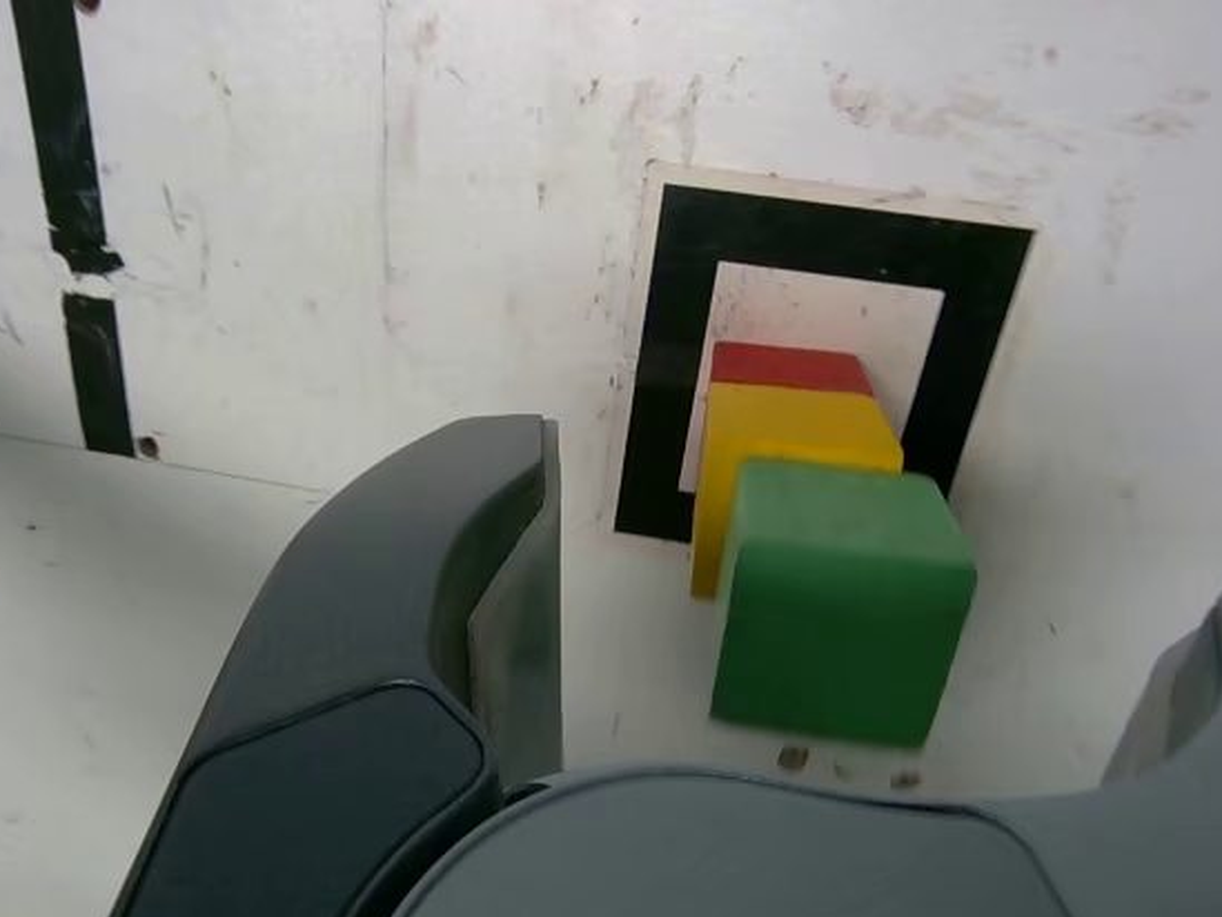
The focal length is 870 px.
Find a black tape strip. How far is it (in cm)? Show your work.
Location: (92, 323)
Edge pixels: (87, 296), (109, 452)
Span in pixels = √((109 − 87)² + (452 − 296)²) = 158 px
Real span ≈ 5.5 cm
Depth = focal length × real span ÷ span in pixels = 870 × 5.5 ÷ 158 = 30.3 cm
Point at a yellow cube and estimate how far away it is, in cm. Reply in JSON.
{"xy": [753, 421], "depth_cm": 19.9}
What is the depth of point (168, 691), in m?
0.357
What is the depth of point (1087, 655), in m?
0.273
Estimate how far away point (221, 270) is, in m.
0.272
